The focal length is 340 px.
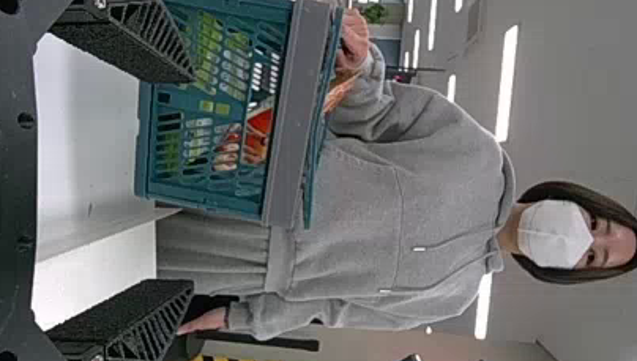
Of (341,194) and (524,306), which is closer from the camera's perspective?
(341,194)

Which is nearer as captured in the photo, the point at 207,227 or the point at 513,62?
the point at 207,227

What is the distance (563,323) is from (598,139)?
1382mm

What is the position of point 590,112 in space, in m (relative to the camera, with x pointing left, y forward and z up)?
(-1.959, 2.413, 0.490)

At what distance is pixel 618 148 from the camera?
2.122m

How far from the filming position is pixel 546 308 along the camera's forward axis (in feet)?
9.025

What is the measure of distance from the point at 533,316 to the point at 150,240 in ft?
11.098

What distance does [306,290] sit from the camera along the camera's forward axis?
0.682 meters

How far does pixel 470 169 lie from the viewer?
0.680 metres

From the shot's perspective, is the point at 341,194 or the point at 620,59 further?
the point at 620,59

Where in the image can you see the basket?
(281, 112)

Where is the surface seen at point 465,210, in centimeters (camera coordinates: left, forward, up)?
(-29.5, 67.9, -6.0)

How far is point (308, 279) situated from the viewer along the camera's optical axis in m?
0.687

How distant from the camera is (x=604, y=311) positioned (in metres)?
2.134

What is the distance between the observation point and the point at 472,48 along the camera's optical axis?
5170 mm

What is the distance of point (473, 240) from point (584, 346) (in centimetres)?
242.1

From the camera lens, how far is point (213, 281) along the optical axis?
26.89 inches

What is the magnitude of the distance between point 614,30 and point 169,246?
2.993 meters
